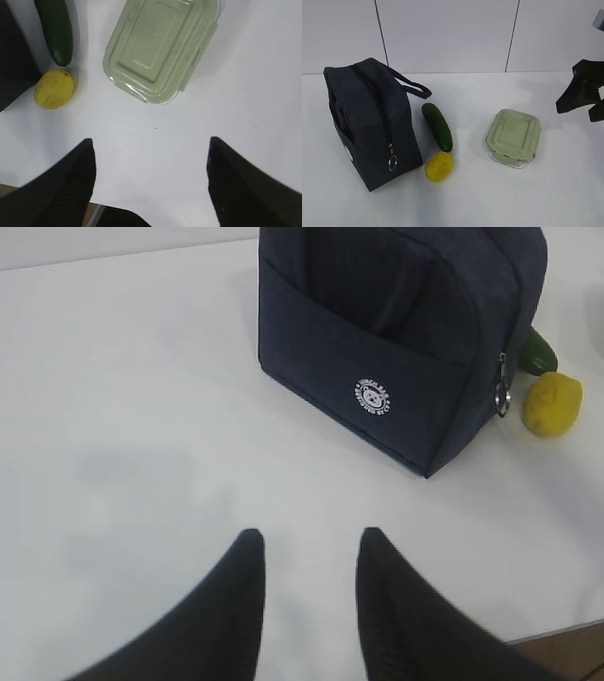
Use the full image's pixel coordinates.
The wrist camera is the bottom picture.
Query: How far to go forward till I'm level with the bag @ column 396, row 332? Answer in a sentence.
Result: The along-axis distance from the fingertips to the bag @ column 396, row 332 works out to 232 mm.
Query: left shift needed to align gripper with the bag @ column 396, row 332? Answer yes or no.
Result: No.
